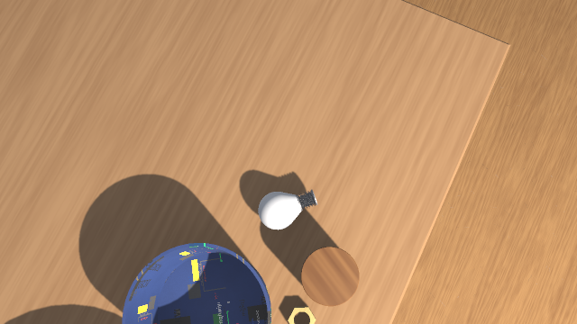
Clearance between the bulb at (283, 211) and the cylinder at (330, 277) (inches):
0.9
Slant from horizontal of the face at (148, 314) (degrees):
85
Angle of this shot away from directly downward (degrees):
11
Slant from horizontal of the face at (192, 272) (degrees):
0
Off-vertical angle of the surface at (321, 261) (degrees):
90
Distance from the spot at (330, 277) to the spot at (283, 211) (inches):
2.1
